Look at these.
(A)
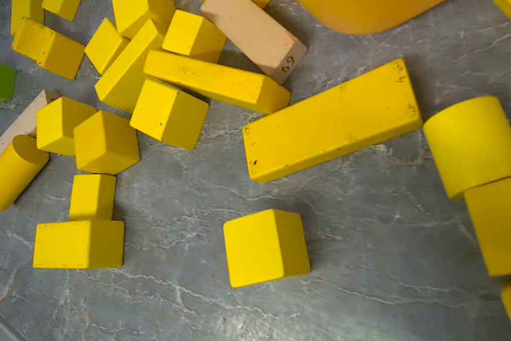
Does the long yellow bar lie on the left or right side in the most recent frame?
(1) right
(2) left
1
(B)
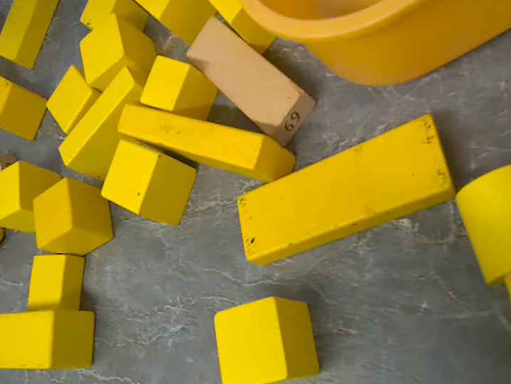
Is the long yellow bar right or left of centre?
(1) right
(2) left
1
